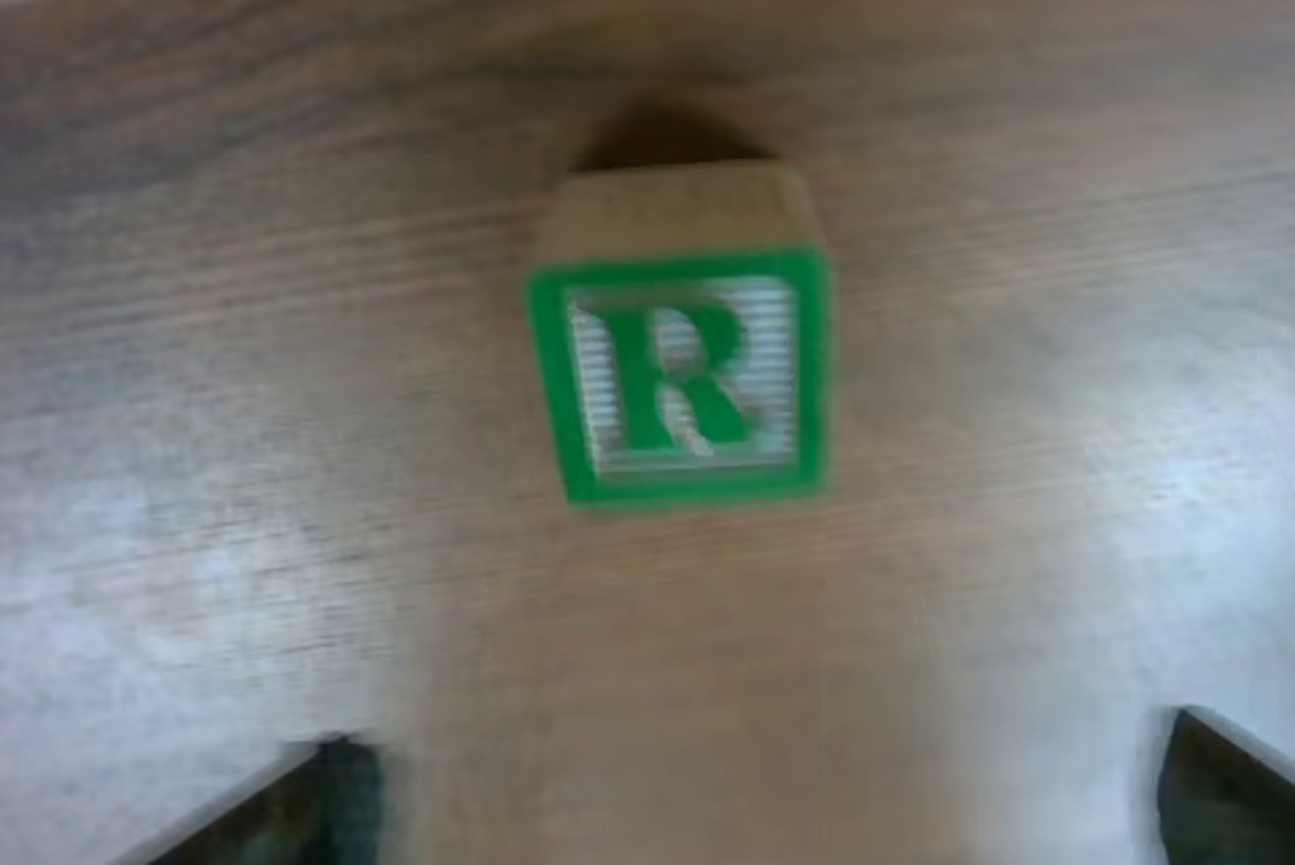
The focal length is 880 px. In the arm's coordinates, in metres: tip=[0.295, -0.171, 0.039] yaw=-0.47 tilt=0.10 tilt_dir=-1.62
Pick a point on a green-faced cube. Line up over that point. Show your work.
Green-faced cube: at (652, 289)
Where the gripper would land: (726, 509)
Error right in the picture ~ -0.008 m
Error up in the picture ~ 0.049 m
Picture right, in the arm's axes = (cos(yaw), sin(yaw)) = (cos(-0.47), sin(-0.47)) = (0.892, -0.453)
Picture up, in the arm's axes = (-sin(yaw), cos(yaw)) = (0.453, 0.892)
Move = error right * picture right + error up * picture up = -0.008 * (0.892, -0.453) + 0.049 * (0.453, 0.892) = (0.015, 0.047) m
New position = tip + move = (0.295, -0.171) + (0.015, 0.047) = (0.310, -0.124) m
Distance to move = sqrt(0.015**2 + 0.047**2) = 0.049 m
Lined up to begin with (within 0.02 m)? 0.049 >= 0.02, so no
